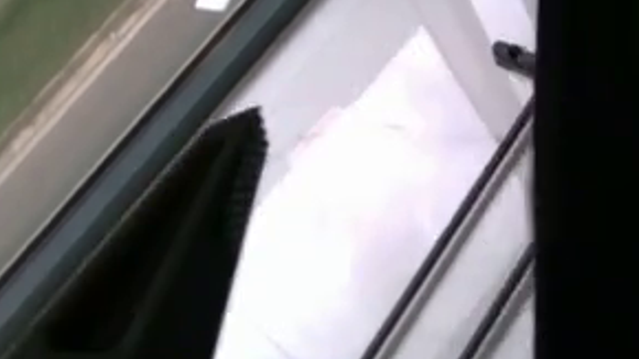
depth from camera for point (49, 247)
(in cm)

151.4 cm

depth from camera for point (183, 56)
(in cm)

153.5 cm

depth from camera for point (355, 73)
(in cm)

142.2 cm

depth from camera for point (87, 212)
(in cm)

151.2 cm

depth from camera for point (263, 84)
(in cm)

151.7 cm

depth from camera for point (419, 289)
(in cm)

116.5 cm

